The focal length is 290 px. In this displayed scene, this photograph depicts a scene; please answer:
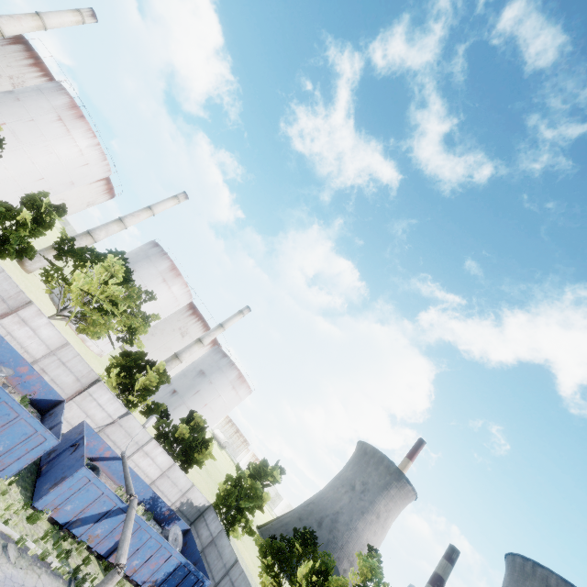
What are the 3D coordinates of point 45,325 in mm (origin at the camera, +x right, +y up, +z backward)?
(-14740, -1880, -17438)

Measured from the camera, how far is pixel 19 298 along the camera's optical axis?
16.5 meters

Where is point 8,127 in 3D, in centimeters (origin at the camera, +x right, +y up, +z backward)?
(-3514, 2043, -3622)

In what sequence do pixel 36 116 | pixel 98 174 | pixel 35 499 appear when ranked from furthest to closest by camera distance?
1. pixel 98 174
2. pixel 36 116
3. pixel 35 499

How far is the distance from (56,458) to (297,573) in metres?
19.0

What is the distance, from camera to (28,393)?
50.1 feet

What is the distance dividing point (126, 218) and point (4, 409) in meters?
40.8

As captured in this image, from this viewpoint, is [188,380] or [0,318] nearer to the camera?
[0,318]

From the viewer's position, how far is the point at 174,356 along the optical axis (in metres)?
52.1

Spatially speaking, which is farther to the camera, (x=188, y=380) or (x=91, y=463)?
(x=188, y=380)

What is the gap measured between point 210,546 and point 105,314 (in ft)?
62.7

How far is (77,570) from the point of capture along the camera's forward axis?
39.9 feet

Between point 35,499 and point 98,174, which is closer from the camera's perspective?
point 35,499

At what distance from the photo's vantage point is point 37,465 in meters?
14.8

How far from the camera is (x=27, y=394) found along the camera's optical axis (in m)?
15.2

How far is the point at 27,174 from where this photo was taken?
1526 inches

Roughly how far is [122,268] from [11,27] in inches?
1532

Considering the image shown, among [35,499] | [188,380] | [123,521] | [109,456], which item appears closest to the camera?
[35,499]

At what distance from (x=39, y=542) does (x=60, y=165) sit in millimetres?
45721

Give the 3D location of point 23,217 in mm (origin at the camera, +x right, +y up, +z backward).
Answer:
(-18147, 5084, -19719)

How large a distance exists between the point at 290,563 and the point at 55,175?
53.0 meters

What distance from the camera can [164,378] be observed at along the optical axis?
23.8 meters

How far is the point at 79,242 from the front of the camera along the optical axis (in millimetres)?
42781
